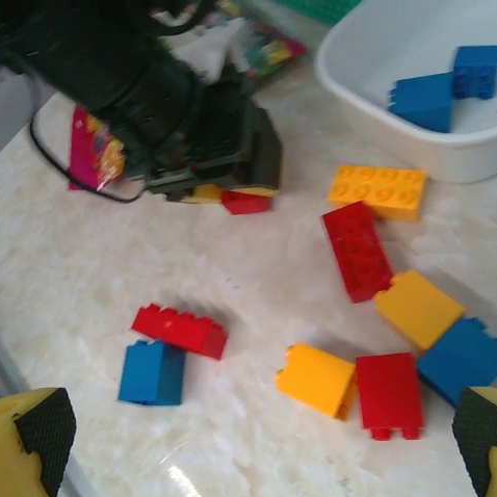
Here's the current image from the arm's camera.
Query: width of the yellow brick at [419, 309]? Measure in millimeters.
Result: 38 millimeters
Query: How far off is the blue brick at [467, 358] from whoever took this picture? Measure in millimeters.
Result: 211 millimeters
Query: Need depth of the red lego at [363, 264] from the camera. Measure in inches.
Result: 10.5 inches
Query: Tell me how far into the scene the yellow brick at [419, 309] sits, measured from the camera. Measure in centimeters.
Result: 23.1 centimeters
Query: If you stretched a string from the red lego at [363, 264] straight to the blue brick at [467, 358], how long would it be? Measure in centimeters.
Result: 8.4 centimeters
